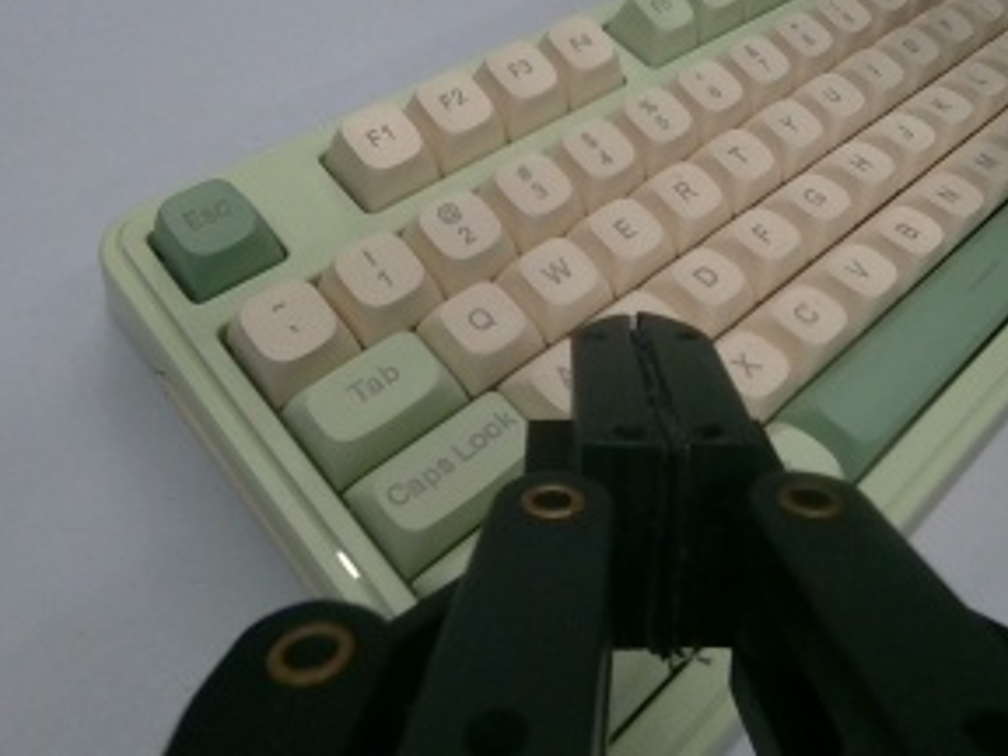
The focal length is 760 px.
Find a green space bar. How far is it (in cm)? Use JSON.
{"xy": [855, 411], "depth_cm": 14.2}
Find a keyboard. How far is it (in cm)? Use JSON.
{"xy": [806, 152], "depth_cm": 18.2}
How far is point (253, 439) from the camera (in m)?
0.129
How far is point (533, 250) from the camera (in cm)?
15.2
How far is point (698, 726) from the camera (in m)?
0.110
